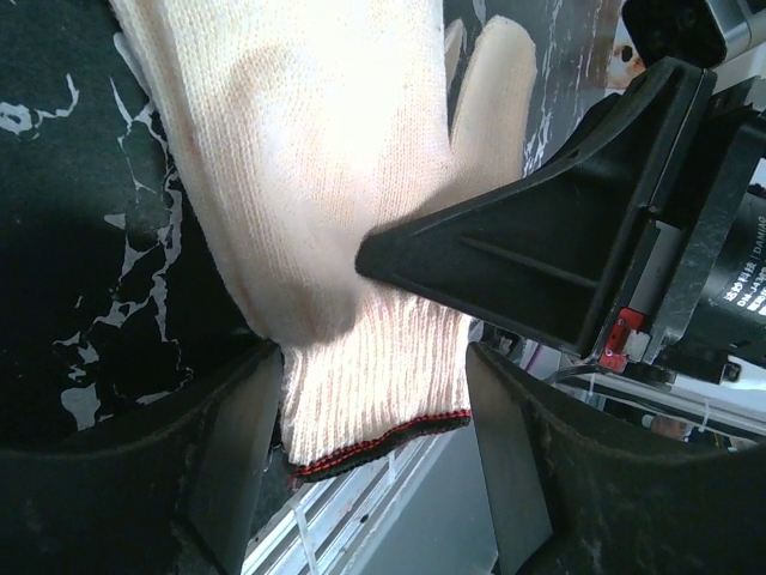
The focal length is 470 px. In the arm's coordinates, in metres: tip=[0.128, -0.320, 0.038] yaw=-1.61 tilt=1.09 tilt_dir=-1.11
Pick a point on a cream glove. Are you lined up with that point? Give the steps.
Cream glove: at (302, 107)
Spot straight below the gripper: (344, 341)
Offset right in the image: about -0.009 m
Offset up in the image: about 0.072 m
Image right, in the arm's axes = (cos(yaw), sin(yaw)) = (cos(-1.61), sin(-1.61)) = (-0.039, -0.999)
Image up, in the arm's axes = (-sin(yaw), cos(yaw)) = (0.999, -0.039)
Move = offset right * image right + offset up * image up = -0.009 * (-0.039, -0.999) + 0.072 * (0.999, -0.039) = (0.072, 0.006) m
Target = tip + move = (0.128, -0.320) + (0.072, 0.006) = (0.200, -0.314) m
Distance to move = sqrt(0.072^2 + 0.006^2) = 0.072 m
Lined up (within 0.02 m)? 0.072 >= 0.02, so no
